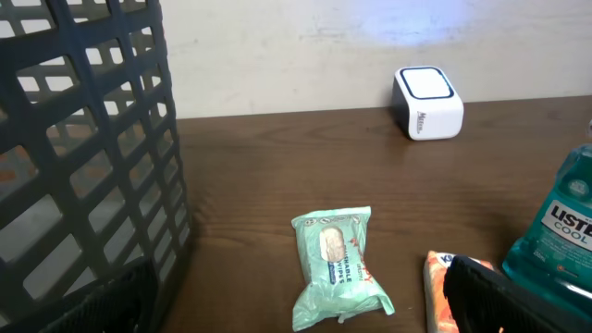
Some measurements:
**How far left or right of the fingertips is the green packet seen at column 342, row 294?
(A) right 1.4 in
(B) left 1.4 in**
A

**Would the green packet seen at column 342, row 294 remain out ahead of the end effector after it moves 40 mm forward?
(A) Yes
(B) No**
A

